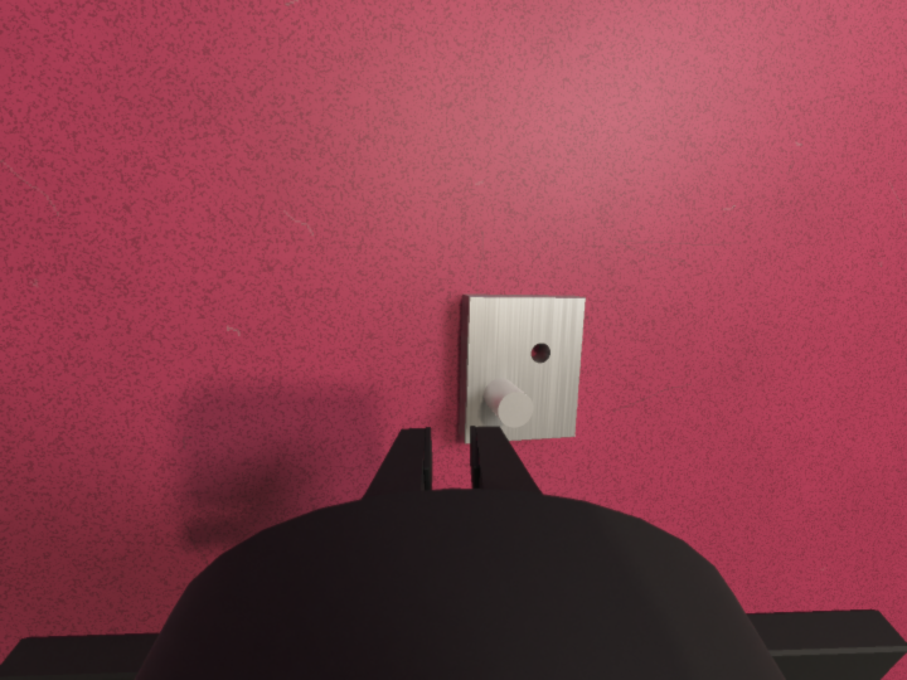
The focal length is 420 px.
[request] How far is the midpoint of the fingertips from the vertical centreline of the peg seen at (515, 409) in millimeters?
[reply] 35
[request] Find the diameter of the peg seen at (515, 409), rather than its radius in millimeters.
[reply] 14
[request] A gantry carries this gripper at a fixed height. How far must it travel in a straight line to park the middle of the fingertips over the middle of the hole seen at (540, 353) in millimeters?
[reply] 53
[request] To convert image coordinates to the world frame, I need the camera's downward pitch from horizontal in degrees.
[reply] 75
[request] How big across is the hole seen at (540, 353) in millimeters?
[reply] 9
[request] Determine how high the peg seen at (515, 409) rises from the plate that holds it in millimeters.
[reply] 20
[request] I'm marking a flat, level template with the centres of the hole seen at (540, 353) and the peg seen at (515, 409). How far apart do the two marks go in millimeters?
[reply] 25
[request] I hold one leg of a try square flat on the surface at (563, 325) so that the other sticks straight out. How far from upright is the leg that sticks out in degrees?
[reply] 0
